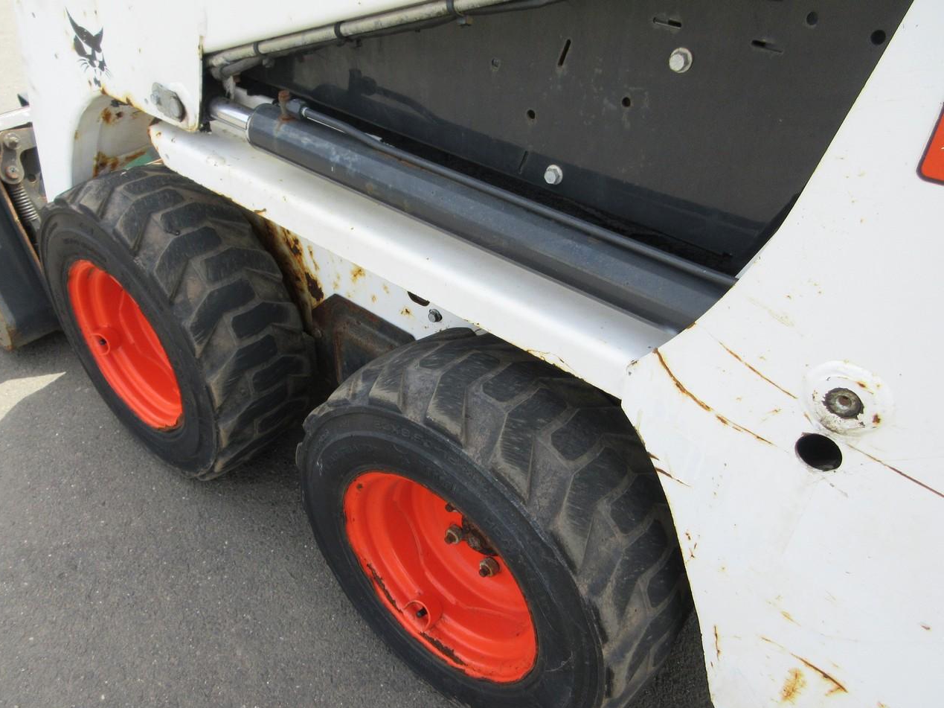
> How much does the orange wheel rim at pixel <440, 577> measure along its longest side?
About 0.47 m
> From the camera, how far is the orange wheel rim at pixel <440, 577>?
About 2.11 m
